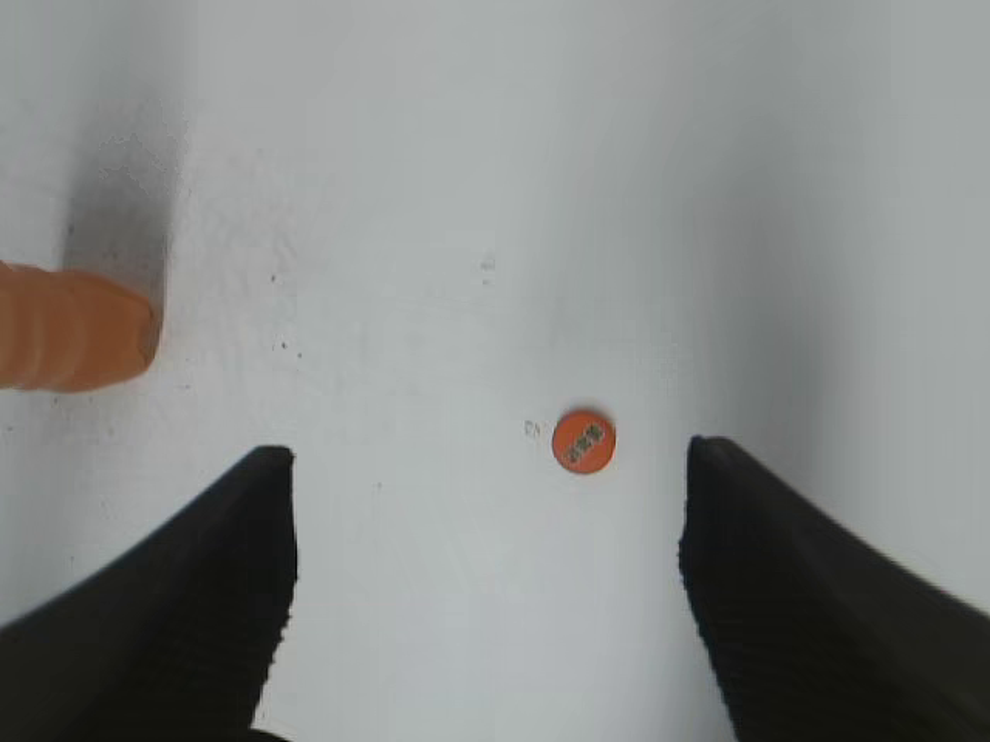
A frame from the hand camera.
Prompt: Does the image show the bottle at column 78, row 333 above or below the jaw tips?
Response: above

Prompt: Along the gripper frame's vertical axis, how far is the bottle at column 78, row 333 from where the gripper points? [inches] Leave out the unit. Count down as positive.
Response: 2.4

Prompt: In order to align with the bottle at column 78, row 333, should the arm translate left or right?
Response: left

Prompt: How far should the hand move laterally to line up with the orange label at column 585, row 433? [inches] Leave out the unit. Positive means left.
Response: -1.8

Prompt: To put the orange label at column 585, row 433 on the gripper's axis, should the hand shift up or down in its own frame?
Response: down

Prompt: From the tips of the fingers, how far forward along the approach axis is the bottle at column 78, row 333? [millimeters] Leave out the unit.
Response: 210

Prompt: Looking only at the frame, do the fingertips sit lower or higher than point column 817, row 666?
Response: higher

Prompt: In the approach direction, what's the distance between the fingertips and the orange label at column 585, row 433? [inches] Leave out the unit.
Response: 7.7

